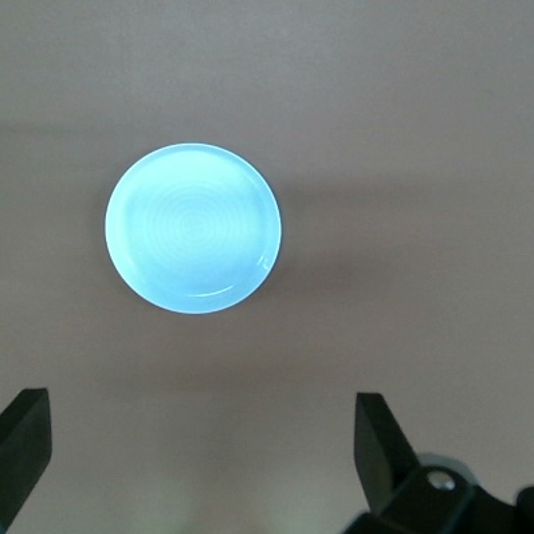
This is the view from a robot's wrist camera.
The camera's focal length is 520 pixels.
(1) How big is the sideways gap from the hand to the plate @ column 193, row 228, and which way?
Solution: 3.8 centimetres left.
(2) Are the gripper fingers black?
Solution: Yes, they are.
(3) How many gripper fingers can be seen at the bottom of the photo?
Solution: Two
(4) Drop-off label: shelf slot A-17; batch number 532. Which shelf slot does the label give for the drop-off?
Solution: The label gives shelf slot A-17.
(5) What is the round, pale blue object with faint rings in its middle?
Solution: A plate
